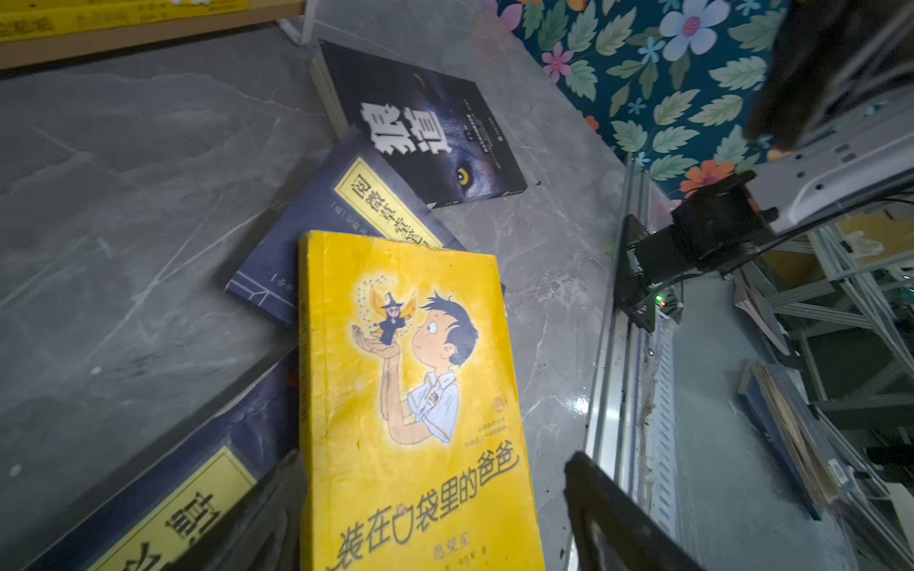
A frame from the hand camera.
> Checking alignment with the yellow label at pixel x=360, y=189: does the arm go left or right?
left
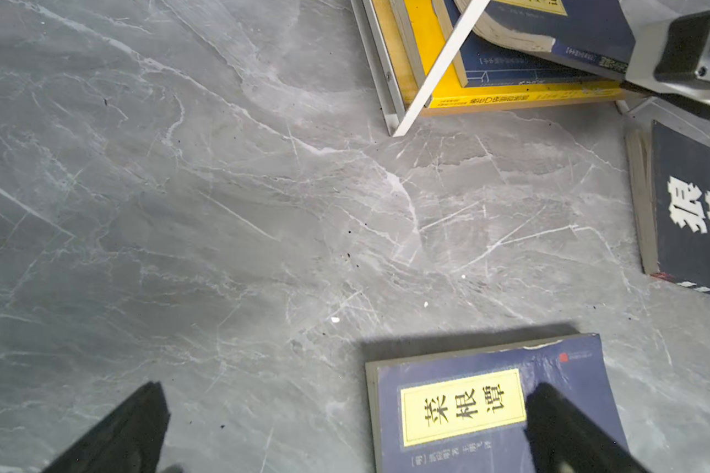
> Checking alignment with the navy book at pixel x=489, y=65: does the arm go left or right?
right
